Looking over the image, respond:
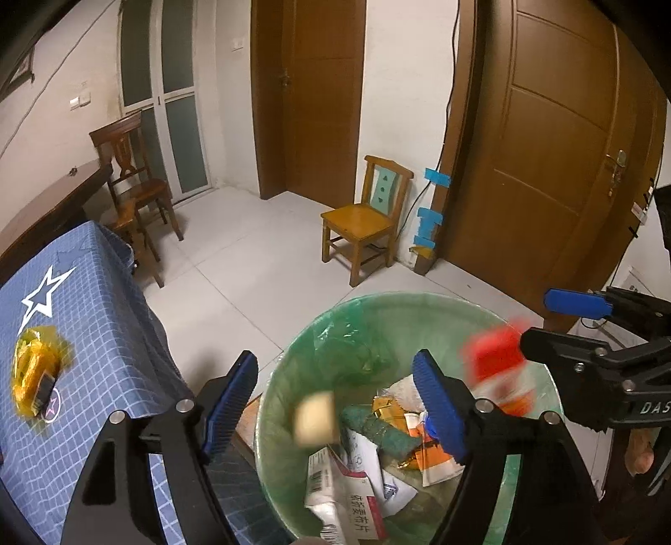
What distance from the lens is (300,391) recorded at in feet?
0.57

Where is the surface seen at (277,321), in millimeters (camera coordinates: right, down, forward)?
(-236, 146, 1028)

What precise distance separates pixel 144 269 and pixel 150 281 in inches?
6.03

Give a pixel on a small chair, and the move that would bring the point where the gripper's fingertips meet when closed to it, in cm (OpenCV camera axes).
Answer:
(365, 214), offset (13.6, -36.3, 100.8)

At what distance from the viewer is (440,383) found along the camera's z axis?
0.09 metres

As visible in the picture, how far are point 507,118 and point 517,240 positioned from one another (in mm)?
570

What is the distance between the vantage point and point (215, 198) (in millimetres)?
1872

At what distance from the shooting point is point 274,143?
1.58m

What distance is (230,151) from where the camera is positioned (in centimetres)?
176.9

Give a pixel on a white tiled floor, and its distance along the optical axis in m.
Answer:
(251, 268), 1.258 m

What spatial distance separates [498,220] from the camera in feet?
3.30

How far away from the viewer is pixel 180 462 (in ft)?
0.15

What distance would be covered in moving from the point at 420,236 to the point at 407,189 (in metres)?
0.22

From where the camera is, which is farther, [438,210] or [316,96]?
[316,96]

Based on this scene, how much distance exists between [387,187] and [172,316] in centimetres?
113.2

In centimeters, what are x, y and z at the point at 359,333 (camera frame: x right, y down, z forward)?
(2.0, 4.0, 21.3)

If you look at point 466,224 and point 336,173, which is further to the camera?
point 336,173

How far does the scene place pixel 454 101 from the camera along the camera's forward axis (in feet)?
2.24
